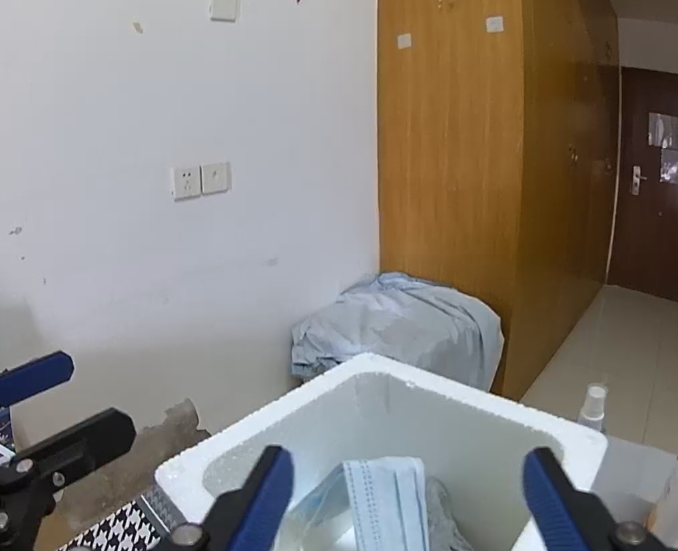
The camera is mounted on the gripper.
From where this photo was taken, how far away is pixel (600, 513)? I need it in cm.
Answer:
About 6.5 cm.
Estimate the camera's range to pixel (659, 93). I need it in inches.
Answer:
About 95.4 in.
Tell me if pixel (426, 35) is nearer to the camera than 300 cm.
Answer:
Yes.
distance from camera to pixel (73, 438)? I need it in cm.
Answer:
About 11.5 cm.
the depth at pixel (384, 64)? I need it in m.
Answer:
About 1.446 m.
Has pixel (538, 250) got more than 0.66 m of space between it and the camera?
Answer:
Yes.
